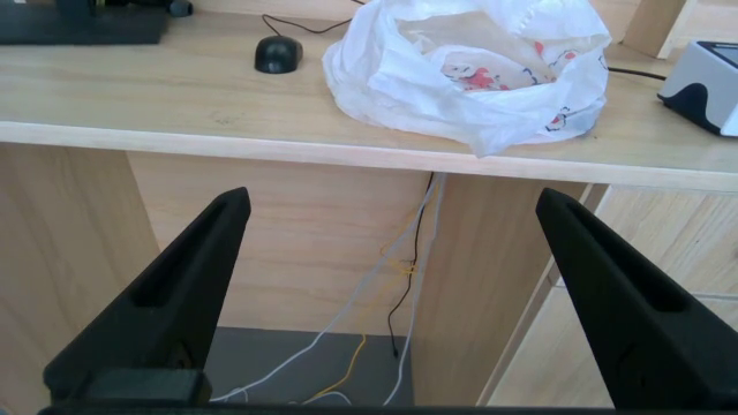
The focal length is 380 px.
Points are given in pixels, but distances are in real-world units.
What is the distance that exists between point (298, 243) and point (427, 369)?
1.500 feet

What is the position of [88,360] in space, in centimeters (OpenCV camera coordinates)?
(-4.9, 2.5, 6.7)

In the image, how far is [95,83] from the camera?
1.226 ft

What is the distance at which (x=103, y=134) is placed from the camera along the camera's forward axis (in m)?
0.292

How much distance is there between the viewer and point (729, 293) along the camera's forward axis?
0.404 m

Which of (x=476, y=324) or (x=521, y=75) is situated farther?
(x=476, y=324)

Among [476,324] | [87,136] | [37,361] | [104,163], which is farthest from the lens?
[104,163]

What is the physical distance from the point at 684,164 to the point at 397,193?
604 mm

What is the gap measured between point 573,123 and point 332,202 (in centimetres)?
64.1

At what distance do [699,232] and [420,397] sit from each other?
833 millimetres

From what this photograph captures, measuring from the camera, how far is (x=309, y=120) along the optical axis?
13.17 inches

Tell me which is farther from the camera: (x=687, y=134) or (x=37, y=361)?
(x=37, y=361)

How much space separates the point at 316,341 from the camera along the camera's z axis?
1180 millimetres

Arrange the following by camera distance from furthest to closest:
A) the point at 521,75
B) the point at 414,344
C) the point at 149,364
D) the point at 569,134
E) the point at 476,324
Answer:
the point at 414,344 → the point at 476,324 → the point at 521,75 → the point at 569,134 → the point at 149,364

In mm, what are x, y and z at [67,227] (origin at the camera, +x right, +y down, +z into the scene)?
(-565, 18, 711)

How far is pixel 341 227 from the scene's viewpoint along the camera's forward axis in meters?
0.959

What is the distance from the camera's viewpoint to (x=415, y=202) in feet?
2.948

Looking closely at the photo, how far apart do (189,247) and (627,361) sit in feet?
0.357

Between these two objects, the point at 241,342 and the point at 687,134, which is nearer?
the point at 687,134

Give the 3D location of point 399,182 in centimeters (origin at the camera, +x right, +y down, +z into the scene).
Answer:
(7.7, -8.0, 86.8)

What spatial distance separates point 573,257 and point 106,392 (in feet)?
0.373

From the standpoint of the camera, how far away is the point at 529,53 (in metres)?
0.468

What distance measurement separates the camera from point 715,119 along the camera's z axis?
380 millimetres
